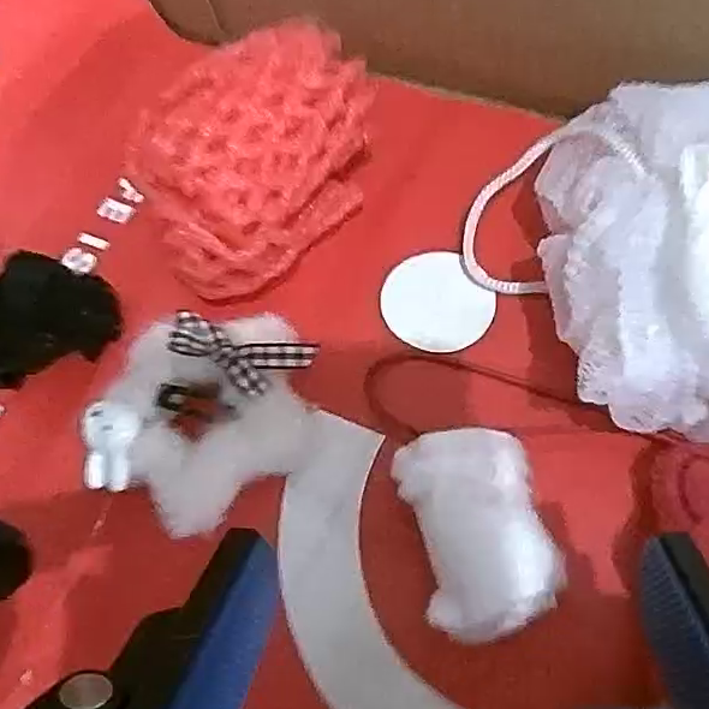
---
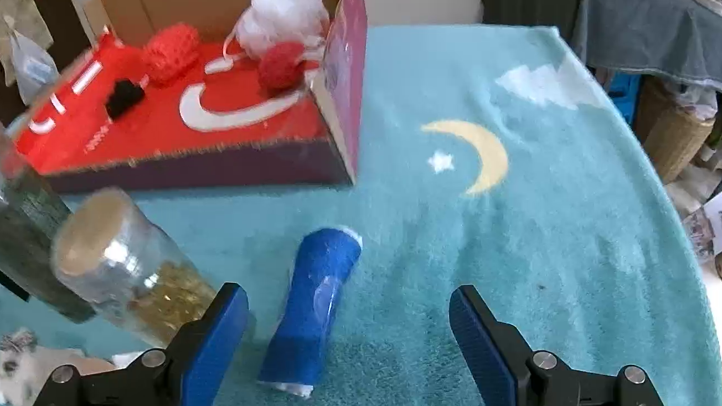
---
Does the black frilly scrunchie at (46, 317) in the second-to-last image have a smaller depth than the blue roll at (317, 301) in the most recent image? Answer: no
